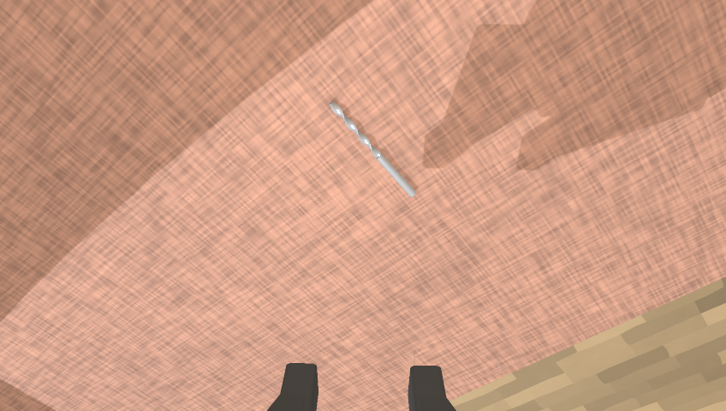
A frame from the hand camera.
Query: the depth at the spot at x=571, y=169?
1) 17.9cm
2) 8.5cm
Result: 1
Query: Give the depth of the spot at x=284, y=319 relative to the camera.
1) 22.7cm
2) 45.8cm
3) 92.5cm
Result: 1
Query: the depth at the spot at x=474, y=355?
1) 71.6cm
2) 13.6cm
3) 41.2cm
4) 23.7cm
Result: 4
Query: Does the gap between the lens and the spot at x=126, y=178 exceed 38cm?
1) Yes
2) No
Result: 2
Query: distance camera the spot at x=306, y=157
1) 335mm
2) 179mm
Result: 2
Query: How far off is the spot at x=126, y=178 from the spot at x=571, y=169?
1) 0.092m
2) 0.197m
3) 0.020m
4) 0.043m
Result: 2
